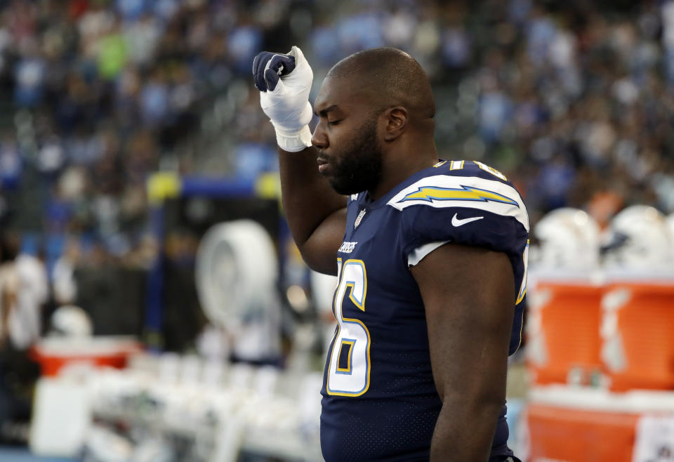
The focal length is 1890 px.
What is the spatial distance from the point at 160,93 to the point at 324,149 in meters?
30.5

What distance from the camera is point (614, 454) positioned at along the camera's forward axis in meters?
8.77

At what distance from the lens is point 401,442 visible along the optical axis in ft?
13.9

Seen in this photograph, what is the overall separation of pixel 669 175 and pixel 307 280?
17.3ft

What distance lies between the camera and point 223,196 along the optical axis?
18344 mm

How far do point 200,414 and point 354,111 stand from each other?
32.9 ft

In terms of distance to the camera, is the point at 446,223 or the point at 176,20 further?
the point at 176,20

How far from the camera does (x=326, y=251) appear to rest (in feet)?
17.5

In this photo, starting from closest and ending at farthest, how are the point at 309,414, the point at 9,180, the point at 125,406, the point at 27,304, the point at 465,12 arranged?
the point at 309,414
the point at 125,406
the point at 27,304
the point at 465,12
the point at 9,180

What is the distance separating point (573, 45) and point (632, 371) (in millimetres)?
16333

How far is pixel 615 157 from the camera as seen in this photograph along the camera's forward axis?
21.7m

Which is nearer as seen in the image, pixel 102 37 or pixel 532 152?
pixel 532 152

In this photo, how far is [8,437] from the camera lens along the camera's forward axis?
65.8ft

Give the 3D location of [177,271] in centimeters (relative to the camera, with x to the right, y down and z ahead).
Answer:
(-162, 41, 1928)

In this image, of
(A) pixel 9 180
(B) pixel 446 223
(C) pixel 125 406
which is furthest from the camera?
(A) pixel 9 180

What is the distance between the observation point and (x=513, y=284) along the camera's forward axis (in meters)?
4.03

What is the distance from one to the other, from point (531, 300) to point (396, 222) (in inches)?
262

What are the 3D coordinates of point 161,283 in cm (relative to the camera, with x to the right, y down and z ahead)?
(-181, 54, 1944)

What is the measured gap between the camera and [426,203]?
4.06 m

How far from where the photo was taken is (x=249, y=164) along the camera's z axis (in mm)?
29000

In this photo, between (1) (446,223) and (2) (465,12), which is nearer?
(1) (446,223)

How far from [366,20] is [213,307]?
43.5 feet

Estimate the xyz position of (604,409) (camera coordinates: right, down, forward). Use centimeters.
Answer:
(130, 87, 922)
